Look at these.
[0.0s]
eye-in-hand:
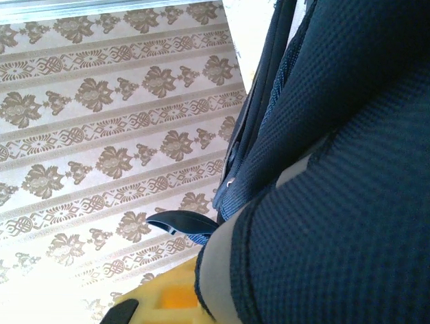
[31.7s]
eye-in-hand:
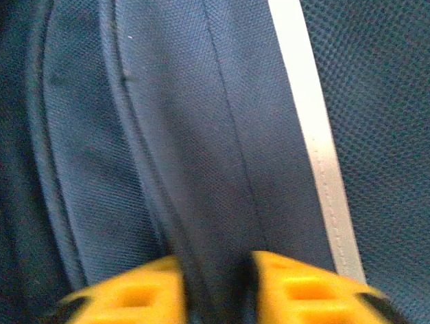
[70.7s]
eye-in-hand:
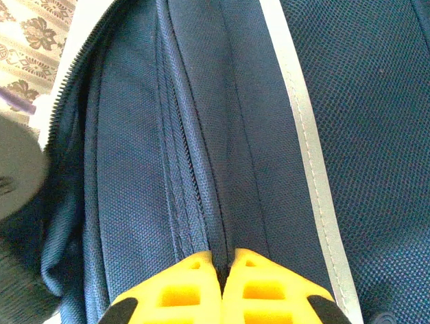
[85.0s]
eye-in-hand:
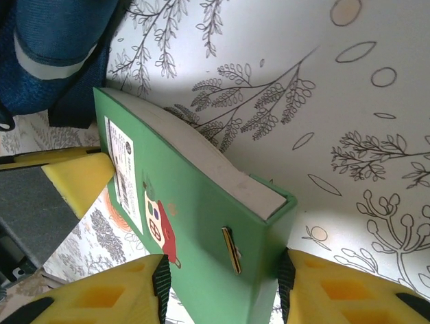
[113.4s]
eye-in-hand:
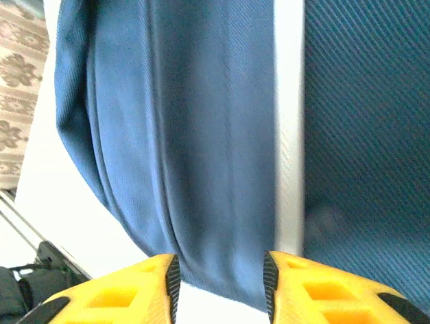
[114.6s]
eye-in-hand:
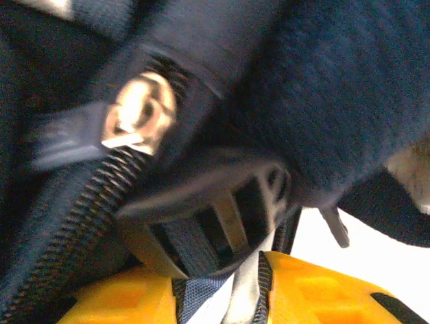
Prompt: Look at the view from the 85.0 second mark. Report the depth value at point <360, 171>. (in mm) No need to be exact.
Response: Seen from the camera, point <360, 171> lies at a depth of 91 millimetres.

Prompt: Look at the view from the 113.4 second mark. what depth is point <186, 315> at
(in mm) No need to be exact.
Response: The camera sees point <186, 315> at a depth of 311 millimetres.

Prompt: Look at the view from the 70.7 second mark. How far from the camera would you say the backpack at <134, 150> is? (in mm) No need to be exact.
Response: From the lens, the backpack at <134, 150> is about 119 millimetres away.

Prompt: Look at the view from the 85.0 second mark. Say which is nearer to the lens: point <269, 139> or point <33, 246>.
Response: Of point <269, 139> and point <33, 246>, the shallower in depth is point <269, 139>.

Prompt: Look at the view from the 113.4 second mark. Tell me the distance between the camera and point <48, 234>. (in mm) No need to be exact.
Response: Point <48, 234> has a depth from the camera of 480 millimetres.

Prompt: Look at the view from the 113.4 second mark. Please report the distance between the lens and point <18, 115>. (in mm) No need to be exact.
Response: The range from the camera to point <18, 115> is 581 millimetres.

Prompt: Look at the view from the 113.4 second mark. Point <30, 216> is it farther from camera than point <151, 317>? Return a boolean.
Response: True

